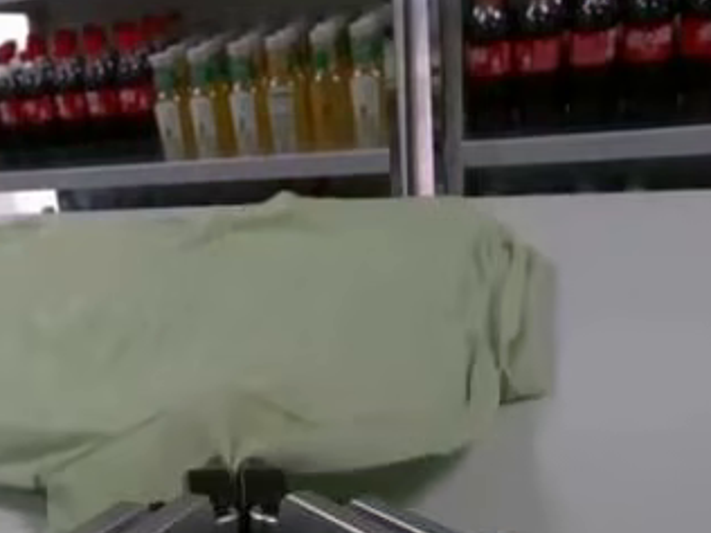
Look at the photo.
Input: How far away from the viewer does the point at column 133, row 129 sit? Report lengths in m. No need to be exact.
Output: 1.37
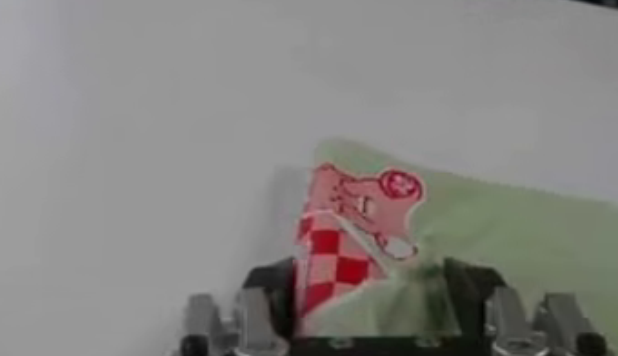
Input: How far away from the viewer does the point at column 169, row 162 sit? Report lengths in m. No need to be exact.
Output: 0.28
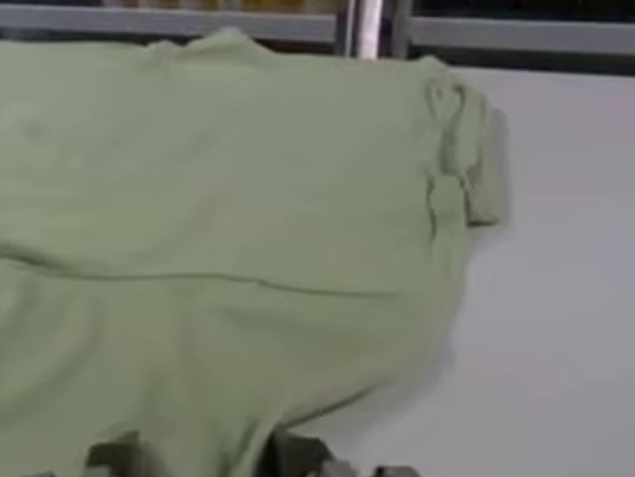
Input: How far away from the viewer does the shirt at column 140, row 224 sit? Report lengths in m. No need to be exact.
Output: 0.36
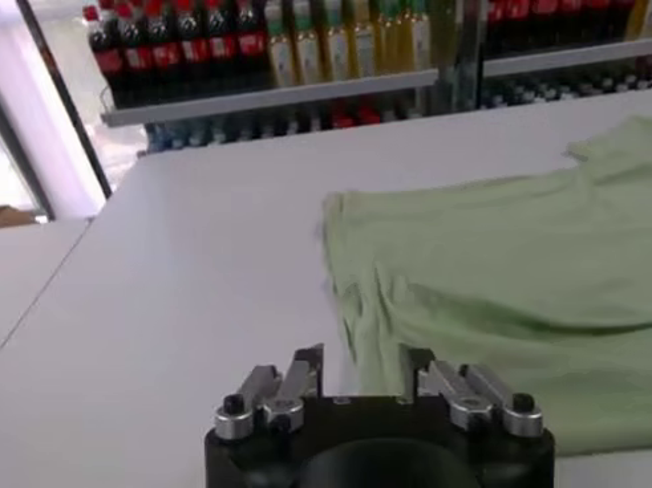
Input: How far away from the viewer does the shirt at column 537, row 253 sit? Report lengths in m. No need to be exact.
Output: 0.40
